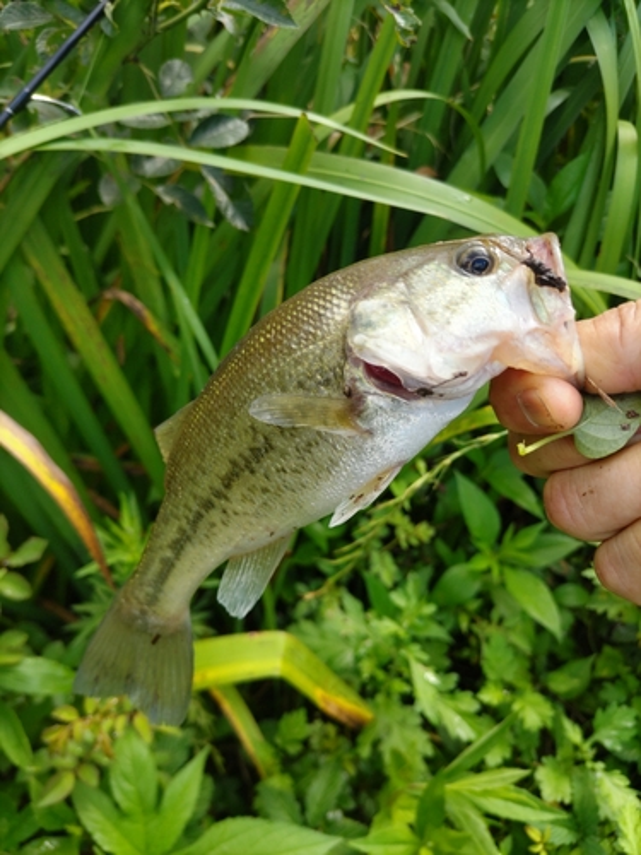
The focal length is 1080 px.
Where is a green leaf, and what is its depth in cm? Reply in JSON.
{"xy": [515, 806], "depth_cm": 41.4}
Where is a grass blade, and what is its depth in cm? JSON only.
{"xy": [93, 347], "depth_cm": 48.1}
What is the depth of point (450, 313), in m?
0.34
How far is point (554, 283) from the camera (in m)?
0.33
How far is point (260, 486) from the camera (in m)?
0.37
